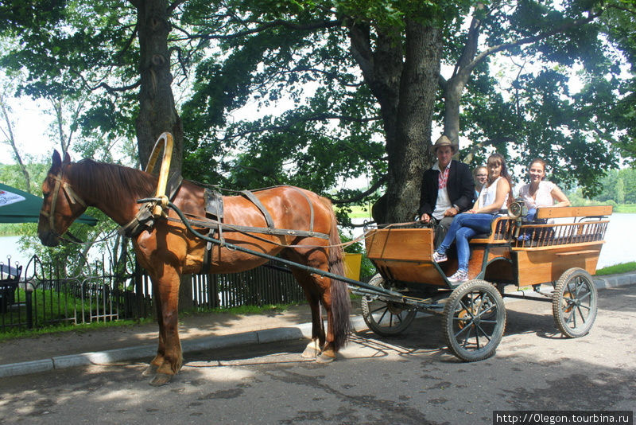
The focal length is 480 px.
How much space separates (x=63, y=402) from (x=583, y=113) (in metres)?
13.0

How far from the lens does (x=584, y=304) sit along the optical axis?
8.20m

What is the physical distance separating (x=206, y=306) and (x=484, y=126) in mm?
8771

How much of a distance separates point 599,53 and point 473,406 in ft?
38.9

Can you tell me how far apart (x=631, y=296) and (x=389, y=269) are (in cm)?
622

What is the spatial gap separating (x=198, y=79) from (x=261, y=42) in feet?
6.40

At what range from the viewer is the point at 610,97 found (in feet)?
40.8

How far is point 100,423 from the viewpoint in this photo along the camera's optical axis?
3789 mm

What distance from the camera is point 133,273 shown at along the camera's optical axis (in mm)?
8156

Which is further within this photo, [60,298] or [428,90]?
[60,298]

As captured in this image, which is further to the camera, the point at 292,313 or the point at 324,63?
the point at 324,63

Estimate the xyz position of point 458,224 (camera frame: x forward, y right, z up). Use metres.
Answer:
(5.62, 1.63, -0.13)

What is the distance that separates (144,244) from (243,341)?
2361 mm

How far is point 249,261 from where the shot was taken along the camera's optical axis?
532 cm

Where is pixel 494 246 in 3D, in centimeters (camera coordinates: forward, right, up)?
(565, 206, -39)

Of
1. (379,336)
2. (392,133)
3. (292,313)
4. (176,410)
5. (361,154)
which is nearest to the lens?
(176,410)

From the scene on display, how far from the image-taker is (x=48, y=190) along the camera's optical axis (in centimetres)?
474

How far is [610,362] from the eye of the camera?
5059 mm

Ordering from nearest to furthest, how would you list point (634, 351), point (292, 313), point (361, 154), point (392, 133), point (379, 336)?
1. point (634, 351)
2. point (379, 336)
3. point (292, 313)
4. point (392, 133)
5. point (361, 154)

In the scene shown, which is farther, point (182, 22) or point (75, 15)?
point (75, 15)

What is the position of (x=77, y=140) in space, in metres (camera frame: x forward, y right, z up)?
(25.45, -12.63, 3.78)

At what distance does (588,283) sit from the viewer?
20.7 feet

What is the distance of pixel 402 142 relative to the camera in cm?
891
